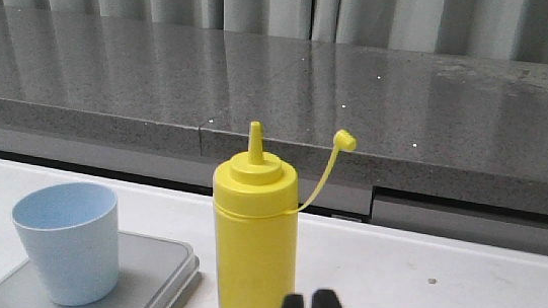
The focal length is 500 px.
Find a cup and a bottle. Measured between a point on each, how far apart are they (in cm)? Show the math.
Cup: pixel (54, 215), depth ≈ 41.5 cm
Bottle: pixel (254, 184), depth ≈ 34.3 cm
Gap across the image ≈ 17.5 cm
Depth gap = 41.5 - 34.3 = 7.2 cm
Distance = sqrt(gap across the image^2 + depth gap^2) = sqrt(17.5^2 + 7.2^2) = 18.9 cm
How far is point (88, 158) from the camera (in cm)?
70.8
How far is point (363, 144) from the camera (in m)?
0.61
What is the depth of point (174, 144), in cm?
64.5
